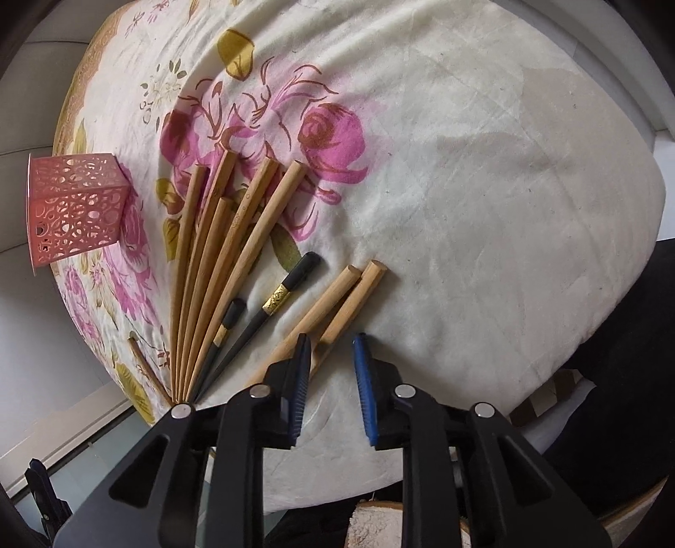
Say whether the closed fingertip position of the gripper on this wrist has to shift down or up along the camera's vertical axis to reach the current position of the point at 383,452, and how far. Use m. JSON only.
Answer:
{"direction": "down", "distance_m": 0.079}

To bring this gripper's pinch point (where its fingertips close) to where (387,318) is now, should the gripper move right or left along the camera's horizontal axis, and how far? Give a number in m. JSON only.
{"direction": "right", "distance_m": 0.024}

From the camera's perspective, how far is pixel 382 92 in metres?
0.089

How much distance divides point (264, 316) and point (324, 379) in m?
0.049

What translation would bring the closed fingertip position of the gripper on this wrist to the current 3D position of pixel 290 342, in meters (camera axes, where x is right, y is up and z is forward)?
(-0.023, 0.003, 0.004)

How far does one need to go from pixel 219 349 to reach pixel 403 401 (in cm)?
13.7

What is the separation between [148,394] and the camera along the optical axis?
0.256 metres

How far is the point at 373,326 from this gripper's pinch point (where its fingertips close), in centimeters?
2.4

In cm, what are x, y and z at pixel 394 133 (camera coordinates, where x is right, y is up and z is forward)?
(2.5, 6.0, 9.4)

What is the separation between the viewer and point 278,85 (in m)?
0.103

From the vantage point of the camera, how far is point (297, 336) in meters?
0.131

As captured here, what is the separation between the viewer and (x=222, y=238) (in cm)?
14.0

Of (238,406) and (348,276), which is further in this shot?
(348,276)

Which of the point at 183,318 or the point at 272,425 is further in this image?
the point at 183,318

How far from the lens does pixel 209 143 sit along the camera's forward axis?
126mm

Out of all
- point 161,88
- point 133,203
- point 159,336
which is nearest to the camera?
point 161,88

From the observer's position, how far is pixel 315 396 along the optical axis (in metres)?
0.147

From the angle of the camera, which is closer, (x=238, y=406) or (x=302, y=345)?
(x=238, y=406)

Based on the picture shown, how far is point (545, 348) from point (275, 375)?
0.124 m

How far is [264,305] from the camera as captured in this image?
0.135 m

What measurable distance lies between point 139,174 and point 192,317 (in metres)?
0.128

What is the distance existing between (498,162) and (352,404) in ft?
0.471

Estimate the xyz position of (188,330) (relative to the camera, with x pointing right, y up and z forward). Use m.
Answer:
(-0.106, -0.038, 0.168)

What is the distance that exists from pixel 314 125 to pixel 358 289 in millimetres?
78

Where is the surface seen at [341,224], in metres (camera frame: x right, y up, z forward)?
(0.004, 0.024, 0.113)

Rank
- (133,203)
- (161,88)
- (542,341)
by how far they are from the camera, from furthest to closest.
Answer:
(133,203)
(161,88)
(542,341)

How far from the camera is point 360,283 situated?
11.4cm
